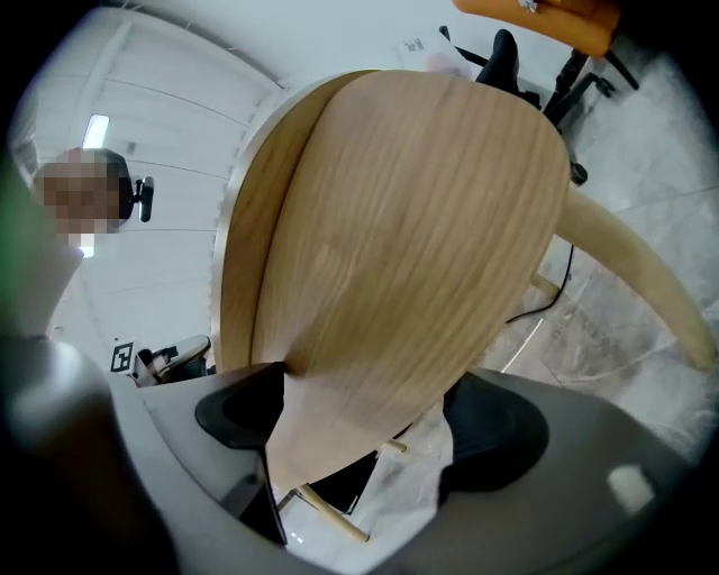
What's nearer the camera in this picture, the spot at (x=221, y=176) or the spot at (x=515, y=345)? spot at (x=515, y=345)
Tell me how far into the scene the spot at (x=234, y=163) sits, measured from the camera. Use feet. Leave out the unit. 5.1
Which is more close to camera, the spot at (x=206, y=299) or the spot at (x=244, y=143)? spot at (x=244, y=143)
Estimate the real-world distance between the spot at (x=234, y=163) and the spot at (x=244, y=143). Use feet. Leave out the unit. 0.9
